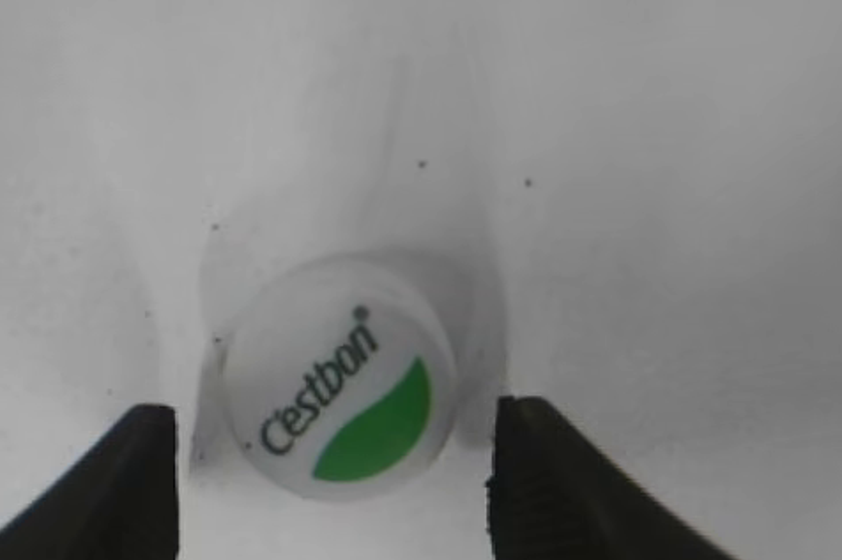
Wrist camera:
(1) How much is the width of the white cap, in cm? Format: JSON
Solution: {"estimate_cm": 2.8}
